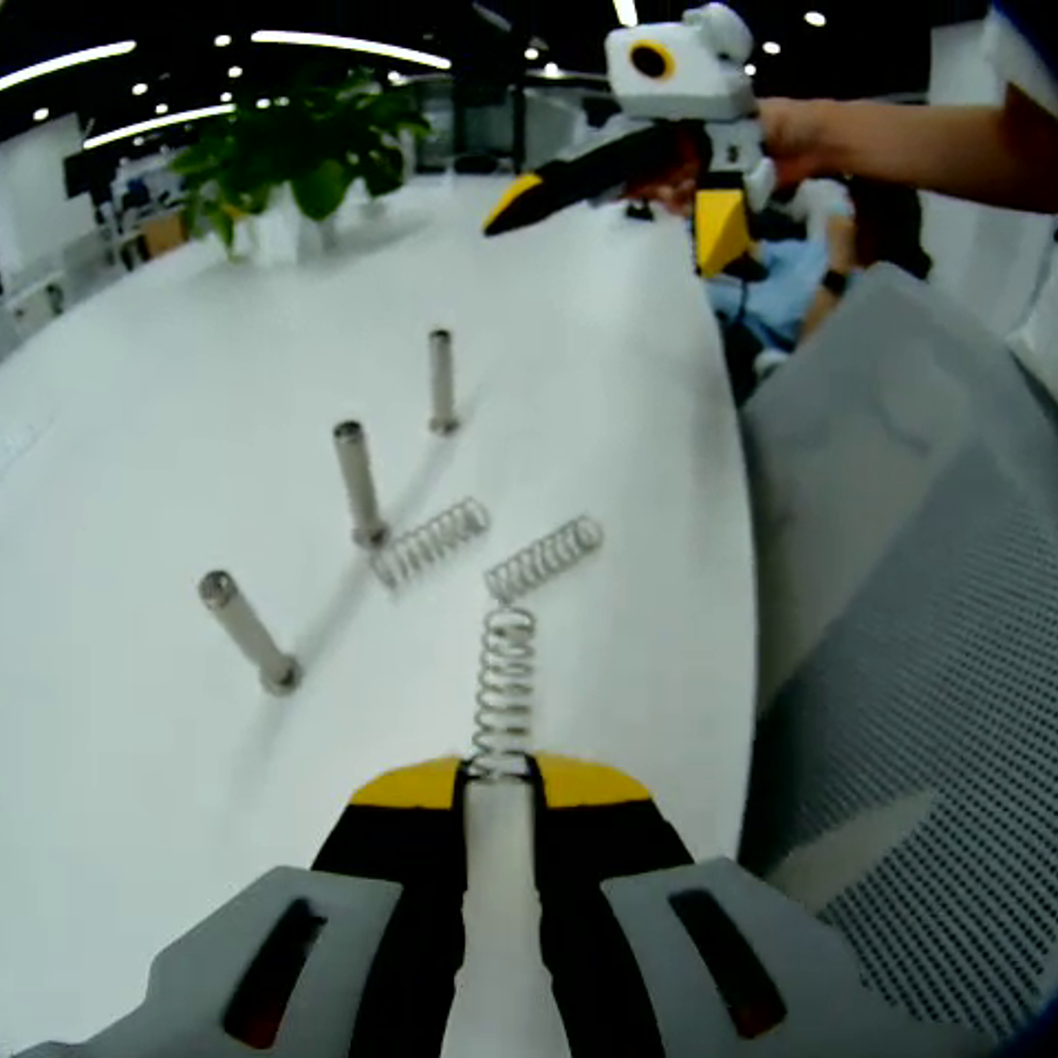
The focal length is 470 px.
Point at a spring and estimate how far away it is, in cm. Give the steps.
Position in the image: (424, 545)
Opposite edges: (376, 577), (481, 507)
Apparent size = sqrt((481 - 376)^2 + (577 - 507)^2) = 126 px
Actual size: about 5.8 cm
Distance from the camera = focal length * actual size / apparent size = 470 * 5.8 / 126 = 21.6 cm
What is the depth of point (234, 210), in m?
0.461
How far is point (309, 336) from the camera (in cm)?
35.1
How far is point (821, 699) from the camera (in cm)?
14.9
